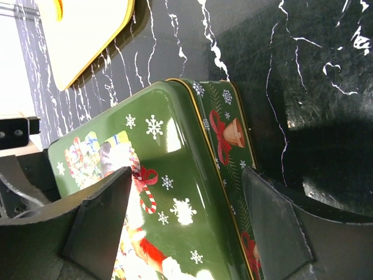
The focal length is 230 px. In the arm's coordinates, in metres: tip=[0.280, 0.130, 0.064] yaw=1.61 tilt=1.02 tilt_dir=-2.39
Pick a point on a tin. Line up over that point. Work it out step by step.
Tin: at (233, 137)
Where the gripper would land: (186, 172)
Error right in the image ≈ 0.017 m
Error up in the image ≈ 0.021 m
Image right, in the arm's axes = (cos(yaw), sin(yaw)) = (cos(1.61), sin(1.61)) = (-0.039, 0.999)
Image up, in the arm's axes = (-sin(yaw), cos(yaw)) = (-0.999, -0.039)
Move = error right × image right + error up × image up = 0.017 × (-0.039, 0.999) + 0.021 × (-0.999, -0.039) = (-0.022, 0.016) m
Goal = tip + move = (0.280, 0.130) + (-0.022, 0.016) = (0.258, 0.146) m
Length of the move = √((-0.022)² + 0.016²) = 0.027 m
Lined up before the move (within 0.02 m)? 0.027 ≥ 0.02, so no
